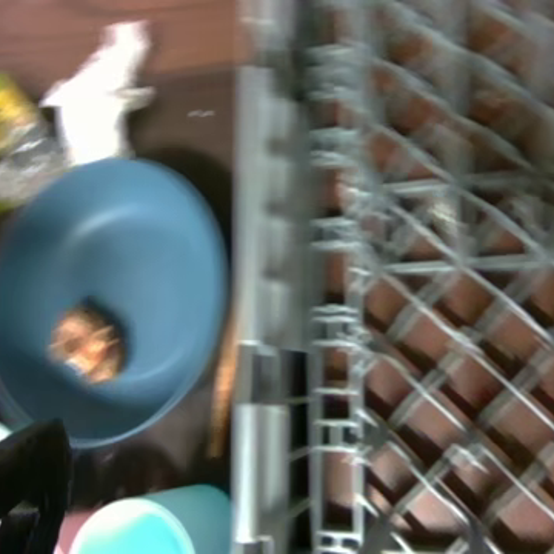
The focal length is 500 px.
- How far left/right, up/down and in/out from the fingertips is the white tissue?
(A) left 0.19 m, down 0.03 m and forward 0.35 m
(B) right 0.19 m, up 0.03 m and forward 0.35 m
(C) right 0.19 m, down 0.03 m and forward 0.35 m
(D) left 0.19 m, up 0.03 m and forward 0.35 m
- (D)
